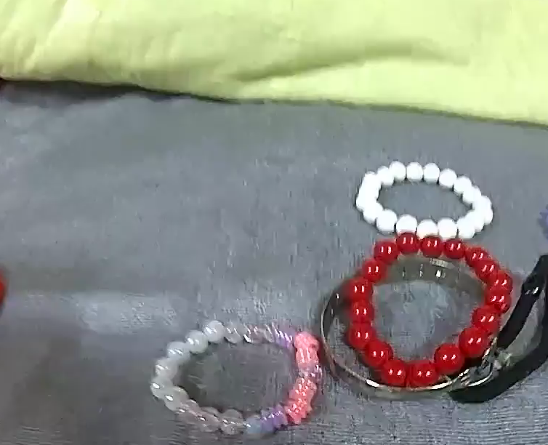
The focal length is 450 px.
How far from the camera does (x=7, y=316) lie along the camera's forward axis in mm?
166

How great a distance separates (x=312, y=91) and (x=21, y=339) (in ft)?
0.85

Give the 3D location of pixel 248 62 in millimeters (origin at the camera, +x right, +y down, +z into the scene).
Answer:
(-20, -121, 321)

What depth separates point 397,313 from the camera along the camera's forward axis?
5.96 inches

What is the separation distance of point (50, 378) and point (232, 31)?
0.26 meters

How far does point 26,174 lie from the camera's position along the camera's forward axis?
0.904 ft

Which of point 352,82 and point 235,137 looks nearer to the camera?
point 235,137

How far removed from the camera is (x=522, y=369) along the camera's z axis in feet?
0.40

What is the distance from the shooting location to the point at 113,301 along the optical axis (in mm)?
169

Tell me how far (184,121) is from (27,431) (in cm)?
23.8

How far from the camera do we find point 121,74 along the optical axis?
1.092 feet

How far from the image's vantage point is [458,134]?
281 millimetres

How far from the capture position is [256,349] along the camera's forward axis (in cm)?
14.4

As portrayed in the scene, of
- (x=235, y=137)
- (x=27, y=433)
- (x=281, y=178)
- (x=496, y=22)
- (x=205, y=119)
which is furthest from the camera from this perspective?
(x=496, y=22)

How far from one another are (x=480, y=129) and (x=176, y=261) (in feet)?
0.75

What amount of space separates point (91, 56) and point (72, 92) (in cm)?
7.9

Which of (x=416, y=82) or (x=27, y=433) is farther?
(x=416, y=82)

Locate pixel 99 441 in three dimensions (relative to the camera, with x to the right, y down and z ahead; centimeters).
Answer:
(-5.5, 6.3, 11.7)

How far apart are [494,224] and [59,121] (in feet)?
1.09

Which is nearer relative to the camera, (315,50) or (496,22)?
(315,50)

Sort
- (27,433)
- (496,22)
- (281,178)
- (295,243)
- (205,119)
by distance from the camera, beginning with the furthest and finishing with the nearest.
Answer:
(496,22) > (205,119) > (281,178) > (295,243) > (27,433)

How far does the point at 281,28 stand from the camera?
310mm

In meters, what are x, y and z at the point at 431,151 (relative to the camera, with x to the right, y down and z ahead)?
(0.092, -0.046, 0.257)
